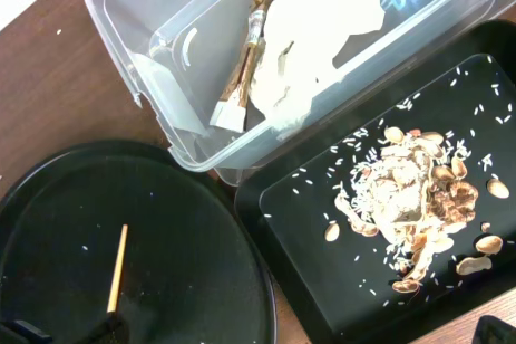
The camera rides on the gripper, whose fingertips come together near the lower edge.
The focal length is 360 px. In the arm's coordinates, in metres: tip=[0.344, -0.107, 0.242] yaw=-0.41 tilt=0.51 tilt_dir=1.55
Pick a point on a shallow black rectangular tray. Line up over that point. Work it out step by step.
Shallow black rectangular tray: at (362, 319)
Going straight down, the gripper lands at: (354, 248)
Offset right in the picture ≈ 0.009 m
Offset up in the picture ≈ -0.066 m
Picture right, in the arm's axes = (cos(yaw), sin(yaw)) = (cos(-0.41), sin(-0.41)) = (0.917, -0.399)
Picture up, in the arm's axes = (-sin(yaw), cos(yaw)) = (0.399, 0.917)
Move = offset right × picture right + offset up × picture up = 0.009 × (0.917, -0.399) + (-0.066) × (0.399, 0.917) = (-0.018, -0.064) m
Target = tip + move = (0.344, -0.107) + (-0.018, -0.064) = (0.326, -0.171) m
Distance to move = √((-0.018)² + (-0.064)²) = 0.066 m
Already lined up (within 0.02 m)? 0.066 ≥ 0.02, so no
